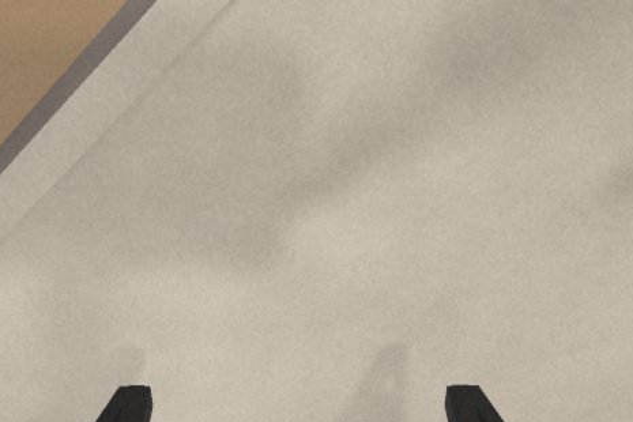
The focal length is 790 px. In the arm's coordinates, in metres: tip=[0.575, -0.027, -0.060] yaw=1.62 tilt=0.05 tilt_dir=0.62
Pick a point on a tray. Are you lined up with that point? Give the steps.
Tray: pixel (316, 255)
Going straight down, the gripper lands at: (292, 286)
Gap right in the image ≈ 0.004 m
Gap up in the image ≈ 0.008 m
Image right, in the arm's axes = (cos(yaw), sin(yaw)) = (cos(1.62), sin(1.62)) = (-0.049, 0.999)
Image up, in the arm's axes = (-sin(yaw), cos(yaw)) = (-0.999, -0.049)
Move = gap right × image right + gap up × image up = 0.004 × (-0.049, 0.999) + 0.008 × (-0.999, -0.049) = (-0.008, 0.004) m
Target = tip + move = (0.575, -0.027) + (-0.008, 0.004) = (0.567, -0.023) m
Distance to move = √((-0.008)² + 0.004²) = 0.009 m
Lined up (within 0.02 m)? 0.009 < 0.02, so yes
